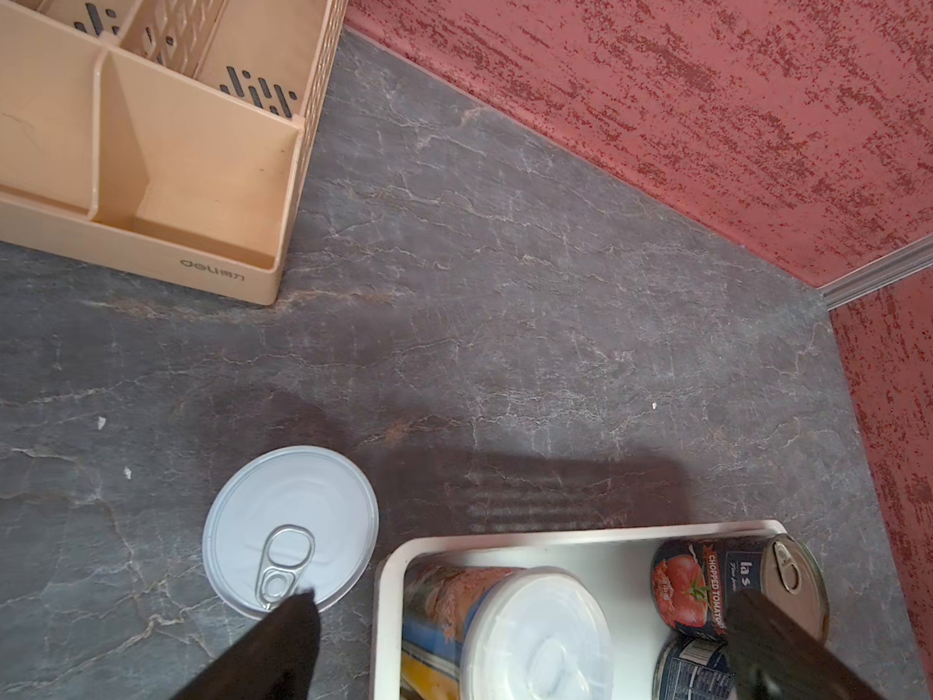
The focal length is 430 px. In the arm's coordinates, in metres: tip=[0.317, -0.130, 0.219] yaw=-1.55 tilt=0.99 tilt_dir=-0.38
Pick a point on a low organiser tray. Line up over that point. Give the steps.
Low organiser tray: at (121, 118)
Going straight down, the gripper lands at: (382, 589)
Offset right in the picture: about -0.156 m
Offset up in the picture: about 0.207 m
Picture right, in the arm's axes = (cos(yaw), sin(yaw)) = (cos(-1.55), sin(-1.55)) = (0.021, -1.000)
Picture up, in the arm's axes = (-sin(yaw), cos(yaw)) = (1.000, 0.021)
Move = offset right * picture right + offset up * picture up = -0.156 * (0.021, -1.000) + 0.207 * (1.000, 0.021) = (0.204, 0.160) m
Goal = tip + move = (0.317, -0.130) + (0.204, 0.160) = (0.521, 0.030) m
Length of the move = sqrt(0.204^2 + 0.160^2) = 0.259 m
Lined up to begin with (within 0.02 m)? 0.259 >= 0.02, so no
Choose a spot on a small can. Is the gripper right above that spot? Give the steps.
Small can: at (700, 569)
Going straight down, the gripper lands at: (382, 589)
Offset right in the picture: about 0.253 m
Offset up in the picture: about 0.007 m
Picture right, in the arm's axes = (cos(yaw), sin(yaw)) = (cos(-1.55), sin(-1.55)) = (0.021, -1.000)
Picture up, in the arm's axes = (-sin(yaw), cos(yaw)) = (1.000, 0.021)
Move = offset right * picture right + offset up * picture up = 0.253 * (0.021, -1.000) + 0.007 * (1.000, 0.021) = (0.012, -0.253) m
Goal = tip + move = (0.317, -0.130) + (0.012, -0.253) = (0.329, -0.383) m
Length of the move = sqrt(0.012^2 + (-0.253)^2) = 0.253 m
Lined up (within 0.02 m)? 0.253 >= 0.02, so no
